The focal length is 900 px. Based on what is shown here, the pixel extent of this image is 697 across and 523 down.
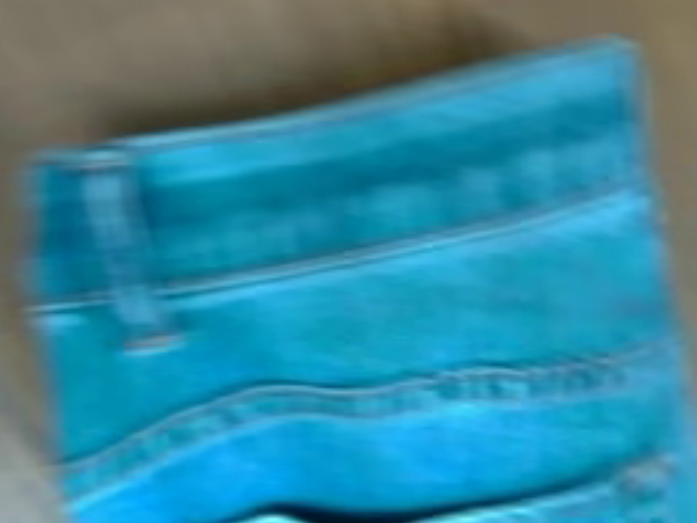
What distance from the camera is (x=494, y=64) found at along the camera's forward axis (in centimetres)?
30.4

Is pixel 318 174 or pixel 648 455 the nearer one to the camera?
pixel 318 174

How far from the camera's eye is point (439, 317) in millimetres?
293

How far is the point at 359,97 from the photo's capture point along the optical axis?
0.968 feet

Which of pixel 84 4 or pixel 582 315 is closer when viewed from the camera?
pixel 84 4

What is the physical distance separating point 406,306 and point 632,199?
0.092 metres

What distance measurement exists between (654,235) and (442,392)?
99 millimetres

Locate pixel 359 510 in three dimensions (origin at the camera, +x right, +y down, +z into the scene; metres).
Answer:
(0.004, 0.080, 0.288)

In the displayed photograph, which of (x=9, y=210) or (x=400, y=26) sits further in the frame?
(x=400, y=26)

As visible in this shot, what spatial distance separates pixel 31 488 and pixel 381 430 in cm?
10.1

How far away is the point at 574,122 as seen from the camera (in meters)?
0.303

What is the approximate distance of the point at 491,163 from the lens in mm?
296

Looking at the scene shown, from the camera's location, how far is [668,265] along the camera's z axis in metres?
0.320

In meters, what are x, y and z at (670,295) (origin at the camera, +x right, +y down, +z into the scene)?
(0.120, 0.012, 0.319)

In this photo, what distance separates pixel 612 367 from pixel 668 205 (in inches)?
2.60

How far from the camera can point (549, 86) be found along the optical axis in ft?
0.993

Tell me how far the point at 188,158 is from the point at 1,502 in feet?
0.363

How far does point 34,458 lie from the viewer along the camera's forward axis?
271 millimetres

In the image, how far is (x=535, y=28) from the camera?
31.1 centimetres

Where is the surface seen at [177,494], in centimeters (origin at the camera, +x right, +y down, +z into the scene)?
(-4.9, 7.0, 27.8)

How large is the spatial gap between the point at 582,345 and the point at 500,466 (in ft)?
0.167
